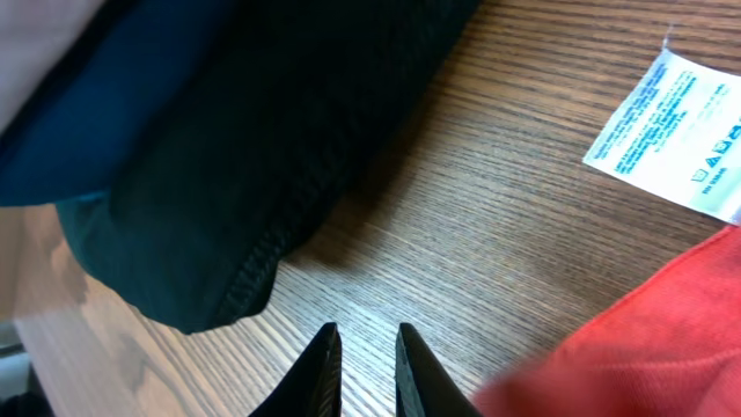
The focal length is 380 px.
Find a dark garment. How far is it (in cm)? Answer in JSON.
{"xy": [307, 90], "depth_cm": 12.2}
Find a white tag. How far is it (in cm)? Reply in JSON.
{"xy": [667, 144], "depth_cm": 10.1}
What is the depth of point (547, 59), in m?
0.119
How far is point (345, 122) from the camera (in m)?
0.124
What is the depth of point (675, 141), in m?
0.100
